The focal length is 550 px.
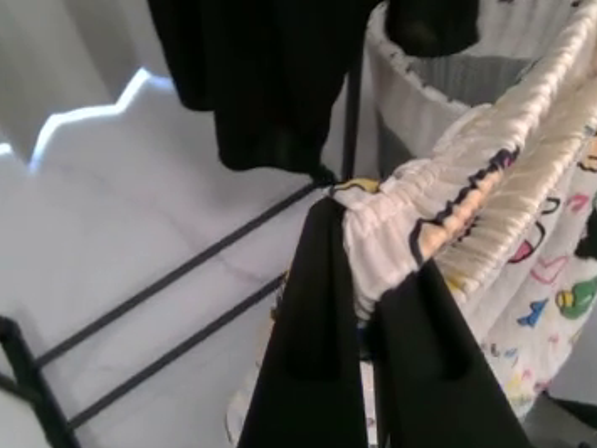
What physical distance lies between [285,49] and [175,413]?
26.64 inches

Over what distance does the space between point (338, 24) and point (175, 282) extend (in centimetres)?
67.6

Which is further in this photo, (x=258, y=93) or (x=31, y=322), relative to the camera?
(x=31, y=322)

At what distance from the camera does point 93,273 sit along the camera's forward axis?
3.687 feet

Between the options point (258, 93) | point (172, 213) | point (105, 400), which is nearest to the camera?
point (258, 93)

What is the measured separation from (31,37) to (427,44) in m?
0.92

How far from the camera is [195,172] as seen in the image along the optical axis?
1243 millimetres

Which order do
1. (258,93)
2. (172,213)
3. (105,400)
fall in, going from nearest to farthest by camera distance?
(258,93) < (105,400) < (172,213)

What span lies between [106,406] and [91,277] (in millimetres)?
267

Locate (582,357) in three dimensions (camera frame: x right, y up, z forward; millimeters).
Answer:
(535, -252, 1017)

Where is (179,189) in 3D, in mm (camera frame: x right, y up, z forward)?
(-266, 77, 1221)

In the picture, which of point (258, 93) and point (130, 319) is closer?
point (258, 93)

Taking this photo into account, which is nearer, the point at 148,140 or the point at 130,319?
the point at 130,319

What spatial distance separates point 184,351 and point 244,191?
37.5cm

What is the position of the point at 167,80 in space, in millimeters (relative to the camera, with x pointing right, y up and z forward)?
(-330, 361, 1374)

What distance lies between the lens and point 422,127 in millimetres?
789

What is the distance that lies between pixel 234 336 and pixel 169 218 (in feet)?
1.00

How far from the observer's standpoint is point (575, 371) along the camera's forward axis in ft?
3.30

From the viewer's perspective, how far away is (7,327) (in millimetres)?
1040

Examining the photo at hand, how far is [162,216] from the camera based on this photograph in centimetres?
119.1

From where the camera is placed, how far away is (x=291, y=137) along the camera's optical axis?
0.82 meters

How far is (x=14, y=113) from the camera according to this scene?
1.20 meters

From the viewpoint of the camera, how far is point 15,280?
1115mm
